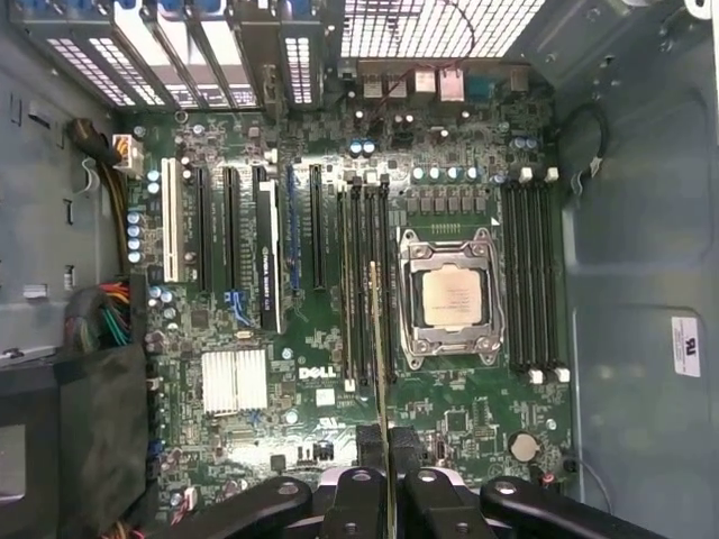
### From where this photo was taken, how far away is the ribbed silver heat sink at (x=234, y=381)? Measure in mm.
309 mm

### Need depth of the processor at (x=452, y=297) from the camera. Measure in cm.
32.5 cm

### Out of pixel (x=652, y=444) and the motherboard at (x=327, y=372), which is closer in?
Pixel (x=652, y=444)

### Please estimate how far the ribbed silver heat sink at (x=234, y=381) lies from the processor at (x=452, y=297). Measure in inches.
6.5 in

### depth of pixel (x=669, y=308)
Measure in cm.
23.8 cm

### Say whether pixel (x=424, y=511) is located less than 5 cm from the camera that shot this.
Nope

